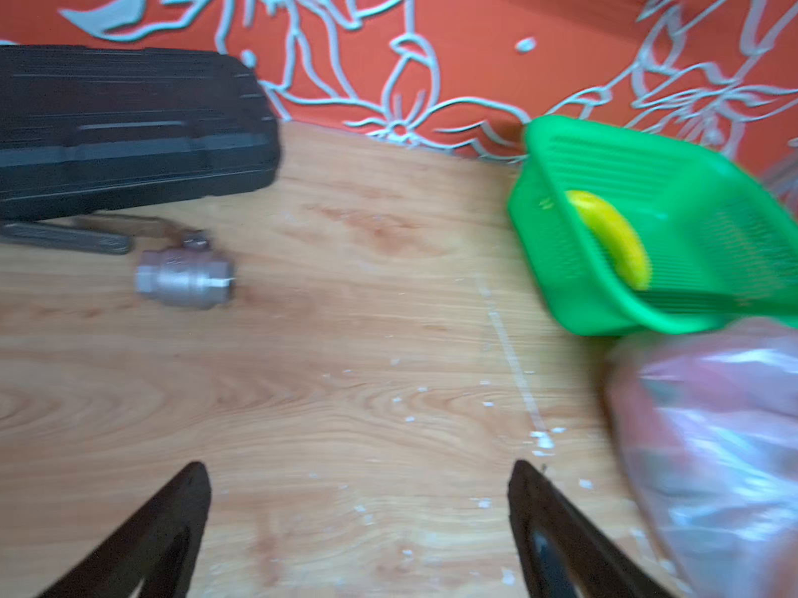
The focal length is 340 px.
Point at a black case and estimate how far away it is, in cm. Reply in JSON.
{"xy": [74, 129], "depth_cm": 25.8}
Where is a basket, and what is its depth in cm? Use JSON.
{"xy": [735, 260], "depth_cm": 45.9}
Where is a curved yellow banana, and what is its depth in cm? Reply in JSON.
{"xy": [603, 219], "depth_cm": 43.9}
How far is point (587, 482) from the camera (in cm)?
29.4
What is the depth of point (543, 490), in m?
0.080
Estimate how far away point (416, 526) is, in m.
0.245
